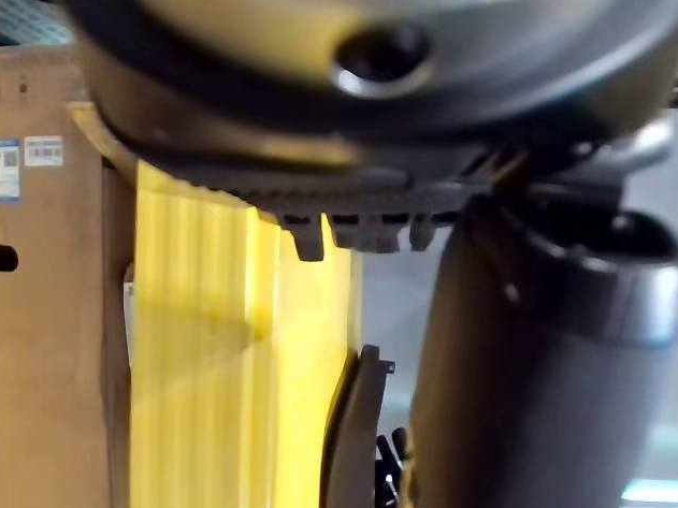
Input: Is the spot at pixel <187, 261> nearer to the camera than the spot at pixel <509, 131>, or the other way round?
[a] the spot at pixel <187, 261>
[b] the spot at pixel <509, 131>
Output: [b]
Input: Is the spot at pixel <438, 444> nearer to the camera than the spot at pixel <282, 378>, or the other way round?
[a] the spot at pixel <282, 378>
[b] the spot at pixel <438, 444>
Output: [b]
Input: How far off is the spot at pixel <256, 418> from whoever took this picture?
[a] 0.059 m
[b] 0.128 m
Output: [b]
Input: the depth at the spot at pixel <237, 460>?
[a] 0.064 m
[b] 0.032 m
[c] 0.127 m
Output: [c]
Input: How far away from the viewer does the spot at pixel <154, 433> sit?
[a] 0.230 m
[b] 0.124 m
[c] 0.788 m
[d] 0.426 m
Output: [b]
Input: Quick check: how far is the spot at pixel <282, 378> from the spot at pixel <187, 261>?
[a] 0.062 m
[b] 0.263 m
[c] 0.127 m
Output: [a]
